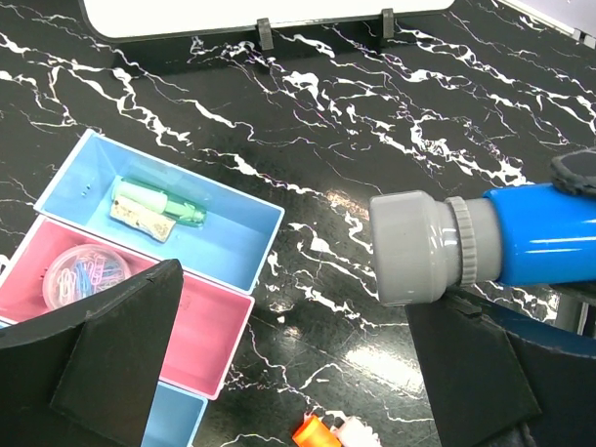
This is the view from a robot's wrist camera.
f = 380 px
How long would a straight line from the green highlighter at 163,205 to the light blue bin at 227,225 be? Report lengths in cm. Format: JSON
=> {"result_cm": 6.0}
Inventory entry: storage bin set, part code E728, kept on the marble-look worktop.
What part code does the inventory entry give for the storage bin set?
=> The part code for the storage bin set is E728.
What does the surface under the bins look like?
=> It is a shiny black surface with white marble-like veins.
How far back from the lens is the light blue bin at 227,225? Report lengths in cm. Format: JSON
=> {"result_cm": 36.2}
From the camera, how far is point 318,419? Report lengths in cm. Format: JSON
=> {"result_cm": 31.8}
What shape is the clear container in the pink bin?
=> The clear container is round.
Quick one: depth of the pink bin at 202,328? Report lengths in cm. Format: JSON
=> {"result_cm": 33.2}
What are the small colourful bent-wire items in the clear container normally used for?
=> Holding sheets of paper together
